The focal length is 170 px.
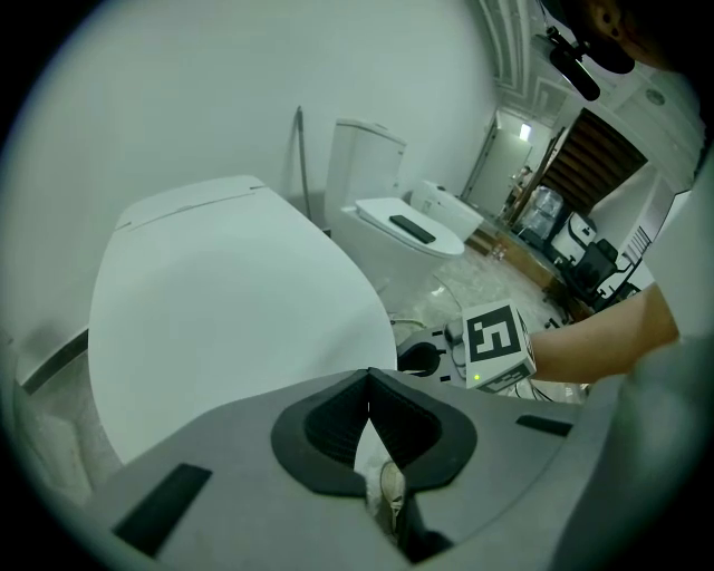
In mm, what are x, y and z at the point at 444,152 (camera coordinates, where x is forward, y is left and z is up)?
(1560, -999, 1602)

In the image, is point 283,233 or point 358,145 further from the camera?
point 358,145

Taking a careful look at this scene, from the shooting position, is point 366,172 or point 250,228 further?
point 366,172

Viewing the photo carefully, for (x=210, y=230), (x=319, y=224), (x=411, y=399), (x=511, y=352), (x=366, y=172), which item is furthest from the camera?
(x=319, y=224)

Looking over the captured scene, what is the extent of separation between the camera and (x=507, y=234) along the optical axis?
203.9 centimetres

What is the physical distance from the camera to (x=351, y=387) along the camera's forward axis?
0.082 m

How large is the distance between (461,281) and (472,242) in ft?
3.487

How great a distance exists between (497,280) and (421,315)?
4.254 feet

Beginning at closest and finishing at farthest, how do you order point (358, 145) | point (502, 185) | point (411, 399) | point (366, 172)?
point (411, 399), point (358, 145), point (366, 172), point (502, 185)

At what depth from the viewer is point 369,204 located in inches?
24.98

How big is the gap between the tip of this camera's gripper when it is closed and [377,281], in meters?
0.610

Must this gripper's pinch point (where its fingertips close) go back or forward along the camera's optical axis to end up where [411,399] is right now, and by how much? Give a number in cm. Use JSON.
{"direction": "back", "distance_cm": 4.5}

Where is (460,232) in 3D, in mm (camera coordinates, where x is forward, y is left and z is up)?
(1323, -880, 484)

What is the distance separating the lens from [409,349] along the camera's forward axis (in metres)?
0.234

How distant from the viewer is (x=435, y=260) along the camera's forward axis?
0.566 meters

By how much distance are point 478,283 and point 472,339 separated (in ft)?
4.985

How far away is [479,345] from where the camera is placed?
0.141 metres

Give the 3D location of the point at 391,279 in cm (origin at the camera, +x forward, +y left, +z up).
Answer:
(67.4, -12.5, 3.3)

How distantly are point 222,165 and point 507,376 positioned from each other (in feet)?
3.211

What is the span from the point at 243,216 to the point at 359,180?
1.669 feet

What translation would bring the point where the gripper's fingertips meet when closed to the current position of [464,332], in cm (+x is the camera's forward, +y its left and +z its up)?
(5.3, -10.5, 0.4)

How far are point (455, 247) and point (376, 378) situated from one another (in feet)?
2.129

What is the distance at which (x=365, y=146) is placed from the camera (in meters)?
0.526

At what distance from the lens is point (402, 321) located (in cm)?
84.4

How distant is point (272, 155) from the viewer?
1.985 ft

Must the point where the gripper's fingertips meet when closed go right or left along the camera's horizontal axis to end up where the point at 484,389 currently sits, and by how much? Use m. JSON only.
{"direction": "right", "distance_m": 0.117}

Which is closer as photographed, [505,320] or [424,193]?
[505,320]
